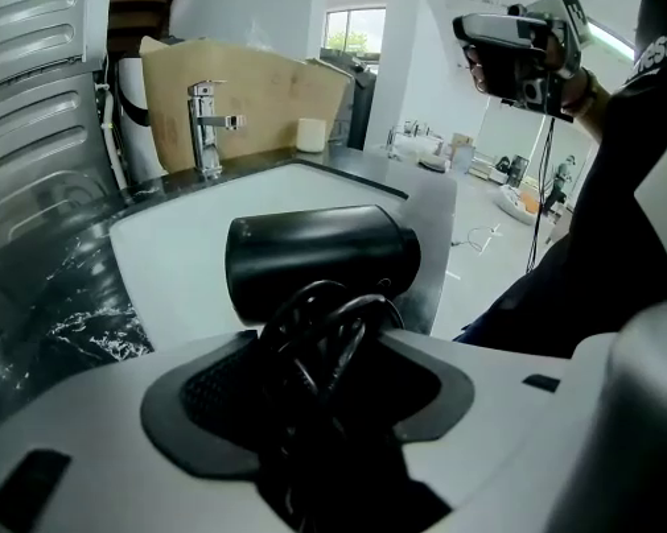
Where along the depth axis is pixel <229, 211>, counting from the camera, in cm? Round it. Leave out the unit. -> 26
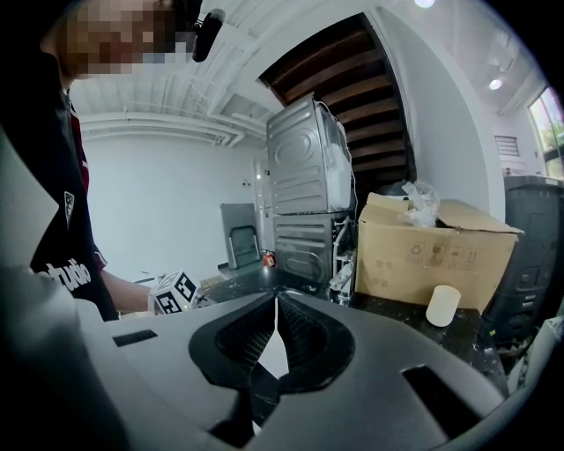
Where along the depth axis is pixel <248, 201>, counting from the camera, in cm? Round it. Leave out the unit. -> 250
